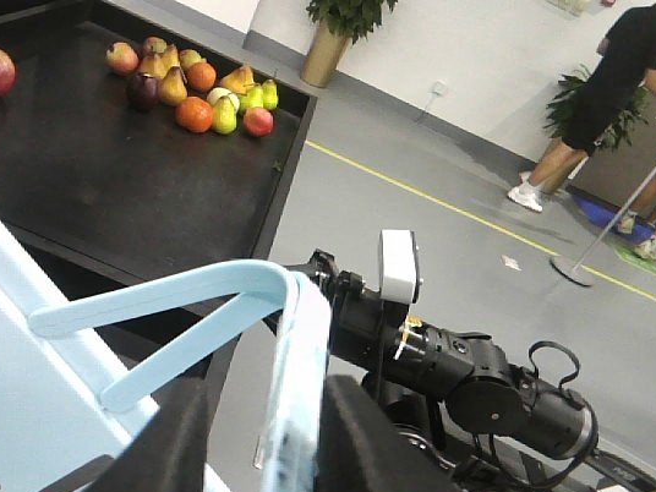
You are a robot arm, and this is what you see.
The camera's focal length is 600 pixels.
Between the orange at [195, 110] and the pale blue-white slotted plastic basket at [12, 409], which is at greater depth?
The orange, I'd say.
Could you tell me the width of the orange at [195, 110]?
Somewhere near 8.6 centimetres.
